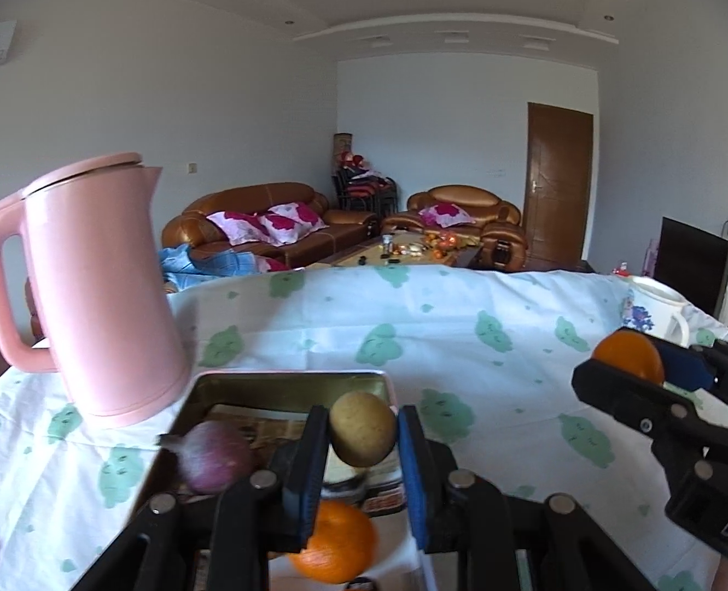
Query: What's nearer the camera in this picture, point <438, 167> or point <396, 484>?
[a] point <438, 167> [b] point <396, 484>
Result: [b] point <396, 484>
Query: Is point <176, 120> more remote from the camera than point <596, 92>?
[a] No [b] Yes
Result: [a] No
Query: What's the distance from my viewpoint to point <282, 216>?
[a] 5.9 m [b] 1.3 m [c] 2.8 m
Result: [c] 2.8 m
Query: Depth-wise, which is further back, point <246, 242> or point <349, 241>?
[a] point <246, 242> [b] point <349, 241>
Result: [b] point <349, 241>
